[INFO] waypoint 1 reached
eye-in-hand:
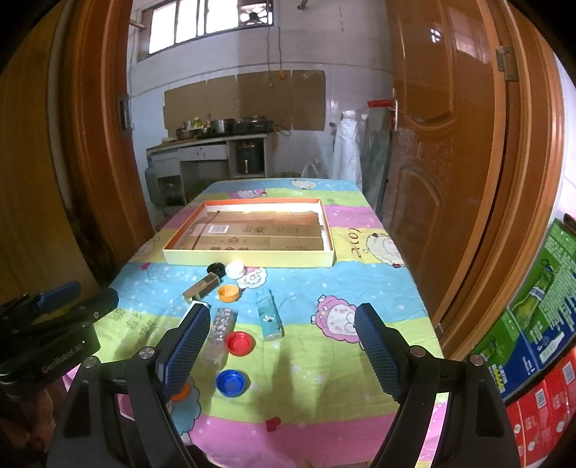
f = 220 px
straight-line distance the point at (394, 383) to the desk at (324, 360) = 7.0 in
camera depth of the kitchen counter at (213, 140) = 65.1 in
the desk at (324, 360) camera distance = 8.8 in
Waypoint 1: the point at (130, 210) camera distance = 15.4 in
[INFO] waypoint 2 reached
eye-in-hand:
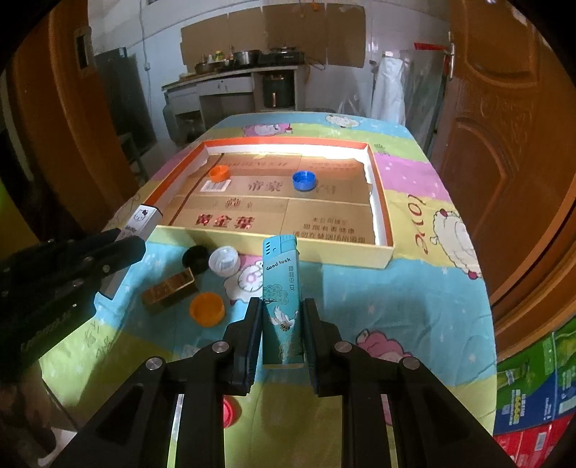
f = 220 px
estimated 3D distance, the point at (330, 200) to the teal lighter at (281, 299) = 7.1 in
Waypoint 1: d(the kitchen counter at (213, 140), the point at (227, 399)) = 74.1 in
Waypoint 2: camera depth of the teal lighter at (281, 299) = 4.7 in
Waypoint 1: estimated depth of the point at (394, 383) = 2.5 in
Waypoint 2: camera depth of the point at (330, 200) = 10.5 in
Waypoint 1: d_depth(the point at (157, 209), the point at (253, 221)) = 69.4 in
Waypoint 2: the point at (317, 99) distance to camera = 65.9 in
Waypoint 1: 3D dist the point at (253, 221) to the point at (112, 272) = 13.2 in
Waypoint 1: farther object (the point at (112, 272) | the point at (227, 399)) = the point at (112, 272)
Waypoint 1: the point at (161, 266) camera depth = 14.7 in
